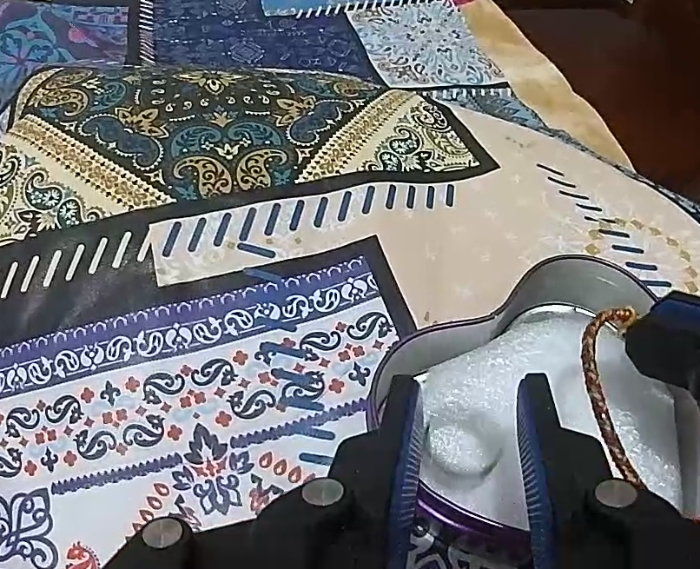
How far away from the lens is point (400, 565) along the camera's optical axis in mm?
78

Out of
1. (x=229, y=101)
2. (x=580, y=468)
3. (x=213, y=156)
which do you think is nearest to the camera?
(x=580, y=468)

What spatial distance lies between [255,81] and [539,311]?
184mm

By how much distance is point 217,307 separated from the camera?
0.186 metres

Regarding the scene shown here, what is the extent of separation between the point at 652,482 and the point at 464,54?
457mm

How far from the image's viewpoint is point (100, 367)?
169 millimetres

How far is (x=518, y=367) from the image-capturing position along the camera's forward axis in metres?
0.157

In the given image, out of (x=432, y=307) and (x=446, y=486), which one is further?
(x=432, y=307)

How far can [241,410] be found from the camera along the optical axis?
0.169m

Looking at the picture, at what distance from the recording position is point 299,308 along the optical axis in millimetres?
190

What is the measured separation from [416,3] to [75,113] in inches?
16.30

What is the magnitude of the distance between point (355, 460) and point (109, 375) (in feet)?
0.367

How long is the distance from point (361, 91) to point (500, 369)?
0.177 m

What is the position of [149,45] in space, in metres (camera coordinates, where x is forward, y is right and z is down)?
(0.410, -0.184, -0.199)

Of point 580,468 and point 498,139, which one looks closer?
point 580,468

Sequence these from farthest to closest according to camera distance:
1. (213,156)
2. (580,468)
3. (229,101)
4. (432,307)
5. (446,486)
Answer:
(229,101)
(213,156)
(432,307)
(446,486)
(580,468)

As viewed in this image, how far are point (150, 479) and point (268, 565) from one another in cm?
10.4

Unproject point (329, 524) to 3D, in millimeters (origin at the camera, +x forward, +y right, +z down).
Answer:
(77, -5, 37)

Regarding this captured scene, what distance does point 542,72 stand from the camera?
0.481 meters

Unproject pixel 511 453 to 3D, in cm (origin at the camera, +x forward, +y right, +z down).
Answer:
(14.0, 4.4, 4.8)

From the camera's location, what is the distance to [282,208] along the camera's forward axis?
208 mm

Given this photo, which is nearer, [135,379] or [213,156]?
[135,379]

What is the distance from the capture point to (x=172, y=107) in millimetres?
229
